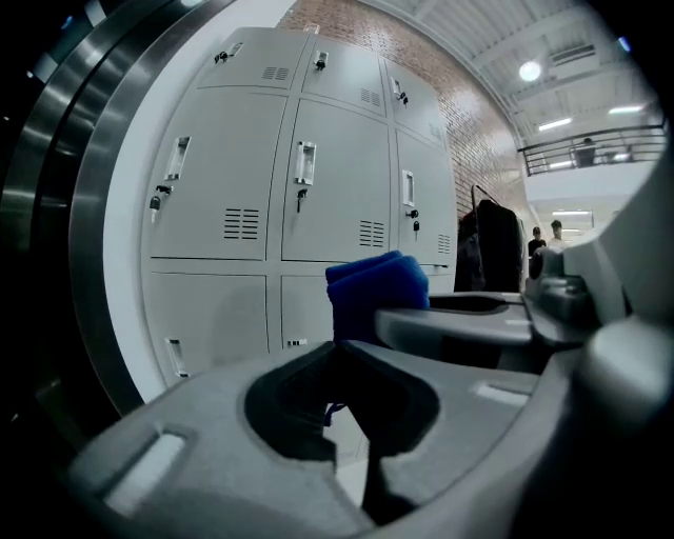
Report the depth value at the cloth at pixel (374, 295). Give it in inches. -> Around 4.5 in.
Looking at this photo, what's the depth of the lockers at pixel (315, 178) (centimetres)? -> Around 32.3 cm.
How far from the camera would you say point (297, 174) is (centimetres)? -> Around 30.9 cm.
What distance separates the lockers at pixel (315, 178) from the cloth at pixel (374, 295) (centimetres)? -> Around 31.1 cm.
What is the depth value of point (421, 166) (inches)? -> Around 16.7 in.
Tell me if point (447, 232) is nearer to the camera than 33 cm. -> No.
